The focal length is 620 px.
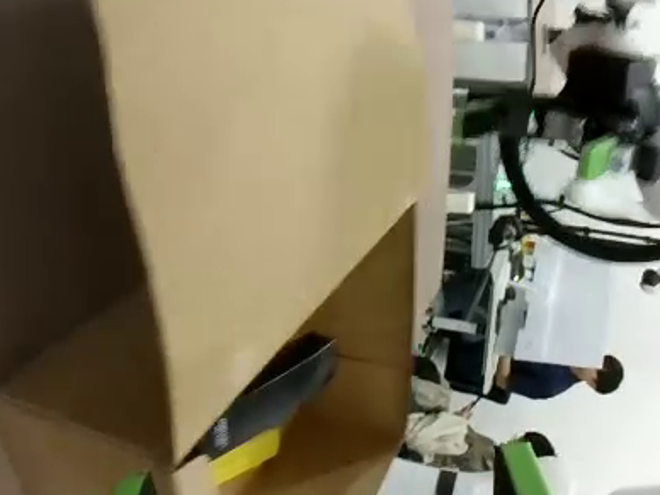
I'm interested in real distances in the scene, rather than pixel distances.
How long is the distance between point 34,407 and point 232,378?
0.069 metres

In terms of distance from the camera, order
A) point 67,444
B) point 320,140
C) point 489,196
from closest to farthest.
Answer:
point 67,444 < point 320,140 < point 489,196

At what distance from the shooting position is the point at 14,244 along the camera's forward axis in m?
0.196

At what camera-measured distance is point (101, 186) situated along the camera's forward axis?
0.235 m

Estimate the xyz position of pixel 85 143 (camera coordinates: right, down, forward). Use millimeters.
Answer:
(-94, -41, 224)

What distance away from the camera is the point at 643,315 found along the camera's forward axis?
3829mm

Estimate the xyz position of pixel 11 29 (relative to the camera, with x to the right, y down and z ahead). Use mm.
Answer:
(-106, -75, 180)

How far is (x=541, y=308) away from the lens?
249.2cm

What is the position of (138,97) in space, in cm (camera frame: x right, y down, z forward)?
(-4.1, -3.3, 12.6)

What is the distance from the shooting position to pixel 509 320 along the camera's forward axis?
2536mm

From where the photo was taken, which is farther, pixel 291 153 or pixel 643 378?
pixel 643 378

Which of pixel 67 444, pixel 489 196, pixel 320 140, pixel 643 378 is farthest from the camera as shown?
pixel 643 378

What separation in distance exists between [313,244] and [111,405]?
0.299 feet

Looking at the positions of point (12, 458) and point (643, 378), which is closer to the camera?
point (12, 458)

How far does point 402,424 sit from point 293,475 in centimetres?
8.6

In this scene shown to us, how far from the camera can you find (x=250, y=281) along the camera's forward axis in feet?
0.592

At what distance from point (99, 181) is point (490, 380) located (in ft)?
8.811

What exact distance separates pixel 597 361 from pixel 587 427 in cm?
147.5

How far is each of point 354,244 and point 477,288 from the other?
2.367m

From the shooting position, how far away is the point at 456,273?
2476 millimetres

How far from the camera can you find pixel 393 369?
16.00 inches

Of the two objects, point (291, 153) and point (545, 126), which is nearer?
point (291, 153)

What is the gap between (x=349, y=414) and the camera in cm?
43.6
